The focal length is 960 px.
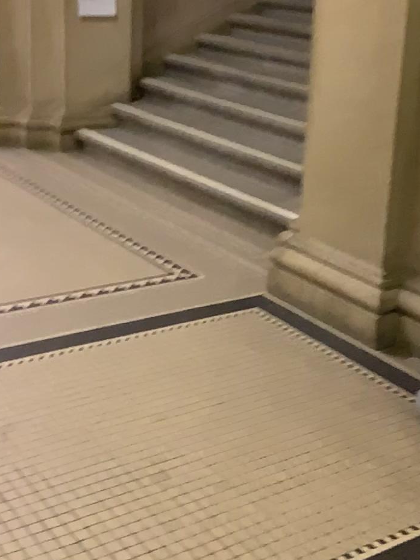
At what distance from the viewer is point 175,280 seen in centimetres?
435

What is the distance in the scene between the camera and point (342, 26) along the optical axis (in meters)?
3.72

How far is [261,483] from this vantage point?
2.81 meters

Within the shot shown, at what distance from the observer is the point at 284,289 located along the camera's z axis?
420 cm

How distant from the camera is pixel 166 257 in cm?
462

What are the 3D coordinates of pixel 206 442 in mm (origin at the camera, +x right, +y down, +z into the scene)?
(-8, 502, 3025)

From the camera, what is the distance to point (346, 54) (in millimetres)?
3730

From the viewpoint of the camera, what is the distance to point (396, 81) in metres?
3.55

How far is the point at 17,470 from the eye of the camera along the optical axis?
282 centimetres

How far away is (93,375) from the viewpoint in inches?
136
